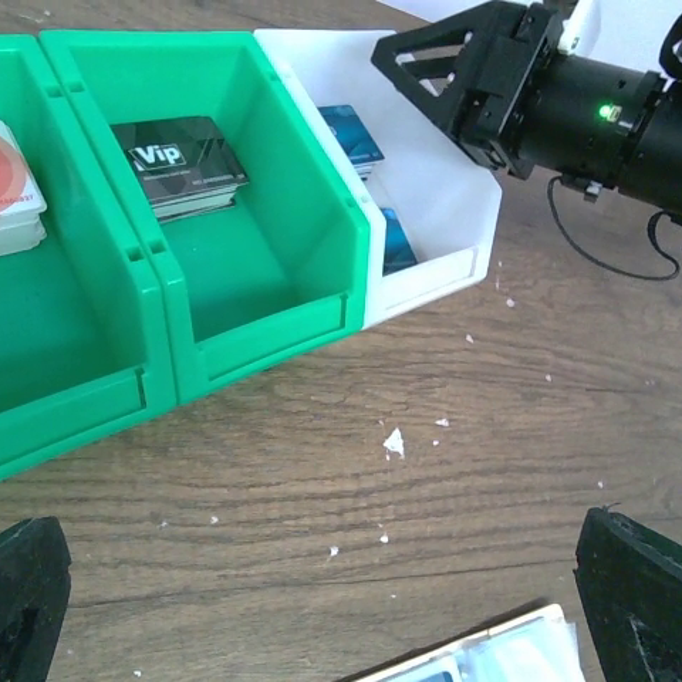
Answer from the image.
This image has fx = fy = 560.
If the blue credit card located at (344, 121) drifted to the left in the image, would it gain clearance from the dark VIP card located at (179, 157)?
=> No
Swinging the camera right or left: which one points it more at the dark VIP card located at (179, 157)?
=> Left
